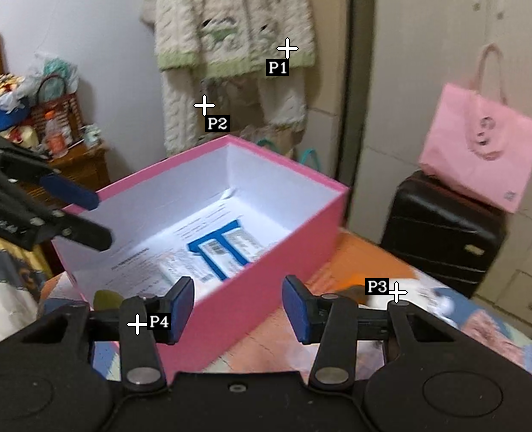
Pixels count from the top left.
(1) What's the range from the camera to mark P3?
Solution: 299mm.
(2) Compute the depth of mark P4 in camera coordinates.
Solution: 77mm.
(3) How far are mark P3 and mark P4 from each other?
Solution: 282mm.
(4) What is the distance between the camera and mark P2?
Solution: 1478mm.
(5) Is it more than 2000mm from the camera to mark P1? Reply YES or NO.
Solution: NO.
